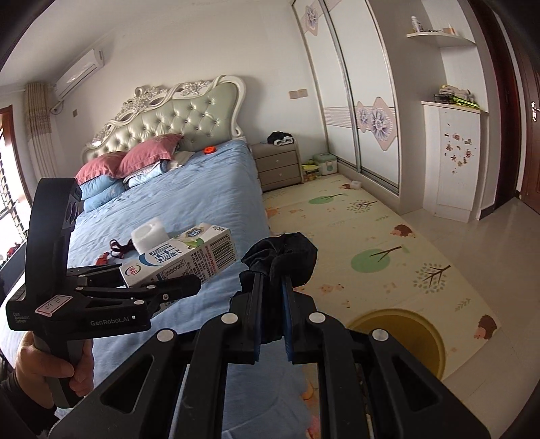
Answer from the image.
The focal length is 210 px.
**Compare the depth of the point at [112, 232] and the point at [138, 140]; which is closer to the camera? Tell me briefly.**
Going with the point at [112, 232].

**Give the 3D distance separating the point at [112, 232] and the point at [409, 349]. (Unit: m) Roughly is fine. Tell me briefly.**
It's about 1.1 metres.

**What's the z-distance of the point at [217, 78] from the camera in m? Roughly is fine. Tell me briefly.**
About 1.6 metres.

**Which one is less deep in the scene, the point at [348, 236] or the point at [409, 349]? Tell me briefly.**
The point at [409, 349] is in front.

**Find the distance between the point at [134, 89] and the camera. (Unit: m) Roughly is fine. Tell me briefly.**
1.5 metres or so.

